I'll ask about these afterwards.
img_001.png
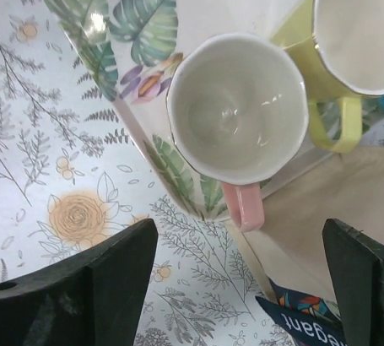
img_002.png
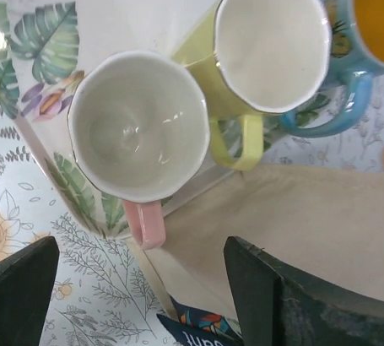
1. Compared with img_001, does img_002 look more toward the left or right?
right
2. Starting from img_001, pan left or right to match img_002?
right
